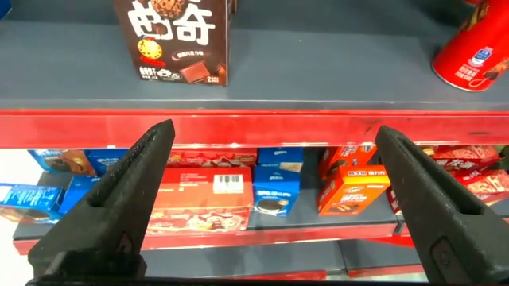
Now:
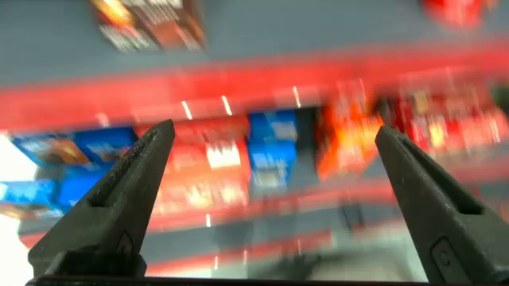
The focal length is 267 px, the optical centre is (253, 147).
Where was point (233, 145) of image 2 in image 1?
[239, 174]
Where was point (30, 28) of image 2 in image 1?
[66, 50]
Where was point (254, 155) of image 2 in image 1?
[258, 185]
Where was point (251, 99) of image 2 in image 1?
[263, 137]
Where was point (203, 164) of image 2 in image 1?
[207, 189]
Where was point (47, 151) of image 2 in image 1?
[54, 156]
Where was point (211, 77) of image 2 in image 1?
[227, 113]
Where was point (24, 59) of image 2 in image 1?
[56, 78]
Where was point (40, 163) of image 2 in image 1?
[46, 168]
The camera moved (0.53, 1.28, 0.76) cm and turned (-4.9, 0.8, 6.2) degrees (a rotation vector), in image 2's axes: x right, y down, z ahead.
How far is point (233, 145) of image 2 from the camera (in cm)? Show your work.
Match in image 1: (239, 174)
Lens distortion: small
With the camera's turn undone = (239, 174) rotated by (4.9, -0.8, -6.2) degrees = (237, 153)
Disparity in y = 153 - 145 = 8 px, too small to triangulate
Depth: about 51.3 cm
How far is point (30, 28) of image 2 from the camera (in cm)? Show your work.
Match in image 1: (66, 50)
Lens distortion: small
With the camera's turn undone = (66, 50) rotated by (4.9, -0.8, -6.2) degrees = (43, 44)
Disparity in y = 44 - 28 = 16 px
Pixels from centre = 44 - 147 = -103 px
Depth = (focal length * move down - pixels from centre * move ahead) / disparity = (267 * 1.28 - (-103) * 0.76) / 16 = (341.76 - (-78.28)) / 16 = 420.04 / 16 = 26.3 cm
